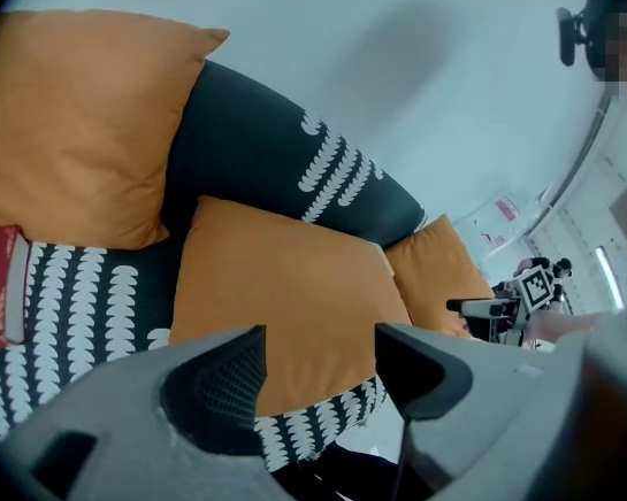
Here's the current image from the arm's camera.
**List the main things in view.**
There are three orange cushions, a dark patterned sofa, a red and white object at the left edge, gripper jaws, and a person in the background holding a device with a square black-and-white marker.

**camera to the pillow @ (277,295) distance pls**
27.4 cm.

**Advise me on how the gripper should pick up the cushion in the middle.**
Pinch a corner or edge of the soft fabric firmly, then lift it slowly so it doesn't slip.

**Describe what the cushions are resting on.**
They are resting on a dark seat, like a sofa, with a white leaf-like pattern.

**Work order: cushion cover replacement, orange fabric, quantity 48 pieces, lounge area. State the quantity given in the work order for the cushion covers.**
48 pieces

